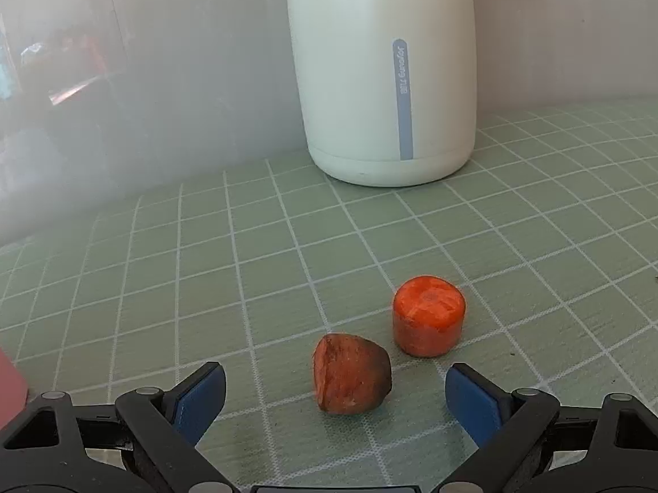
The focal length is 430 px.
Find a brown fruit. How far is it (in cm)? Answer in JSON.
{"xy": [350, 366], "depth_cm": 14.5}
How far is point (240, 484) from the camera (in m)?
0.14
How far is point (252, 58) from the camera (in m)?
0.33
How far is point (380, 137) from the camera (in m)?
0.26
